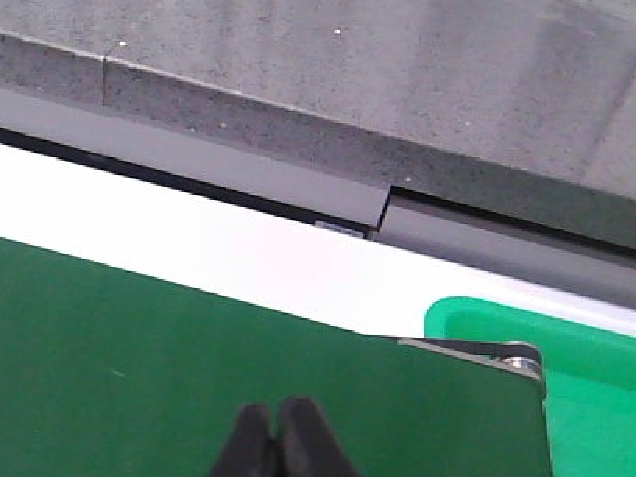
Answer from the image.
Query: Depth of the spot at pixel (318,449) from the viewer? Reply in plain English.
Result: The depth of the spot at pixel (318,449) is 3.7 in.
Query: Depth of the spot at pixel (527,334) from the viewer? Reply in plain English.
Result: The depth of the spot at pixel (527,334) is 20.1 in.
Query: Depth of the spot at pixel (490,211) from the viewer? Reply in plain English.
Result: The depth of the spot at pixel (490,211) is 23.1 in.
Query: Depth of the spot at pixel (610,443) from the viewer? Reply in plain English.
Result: The depth of the spot at pixel (610,443) is 18.9 in.
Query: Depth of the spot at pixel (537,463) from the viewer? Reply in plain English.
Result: The depth of the spot at pixel (537,463) is 14.2 in.
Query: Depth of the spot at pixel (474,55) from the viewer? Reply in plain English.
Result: The depth of the spot at pixel (474,55) is 27.4 in.
